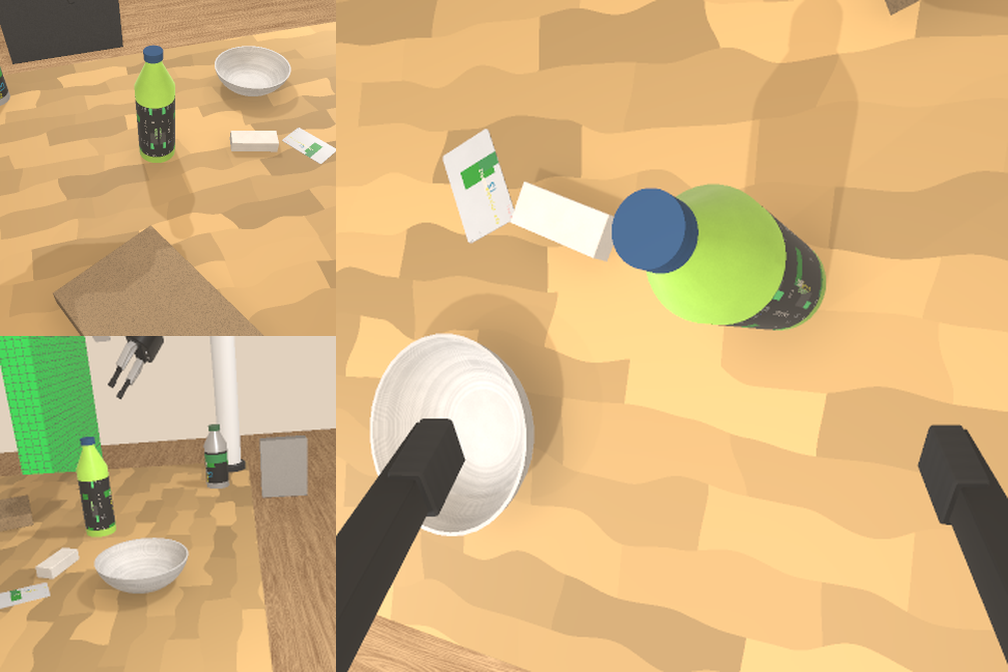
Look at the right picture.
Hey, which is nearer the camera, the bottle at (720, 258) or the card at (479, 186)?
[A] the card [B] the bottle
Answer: [B] the bottle
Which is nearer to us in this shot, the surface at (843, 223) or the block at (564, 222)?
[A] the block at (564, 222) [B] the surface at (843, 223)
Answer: [B] the surface at (843, 223)
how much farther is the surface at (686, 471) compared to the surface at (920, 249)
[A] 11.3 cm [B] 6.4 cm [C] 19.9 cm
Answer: [B] 6.4 cm
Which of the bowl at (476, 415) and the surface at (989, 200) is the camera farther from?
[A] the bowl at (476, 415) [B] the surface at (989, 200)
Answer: [A] the bowl at (476, 415)
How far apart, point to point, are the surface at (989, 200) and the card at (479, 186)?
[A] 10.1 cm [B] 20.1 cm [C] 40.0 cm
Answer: [C] 40.0 cm
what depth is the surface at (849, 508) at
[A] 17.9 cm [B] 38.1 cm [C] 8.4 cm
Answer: [B] 38.1 cm
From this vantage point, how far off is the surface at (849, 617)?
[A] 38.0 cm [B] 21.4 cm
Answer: [A] 38.0 cm
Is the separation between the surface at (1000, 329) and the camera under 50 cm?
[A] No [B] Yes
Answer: [B] Yes
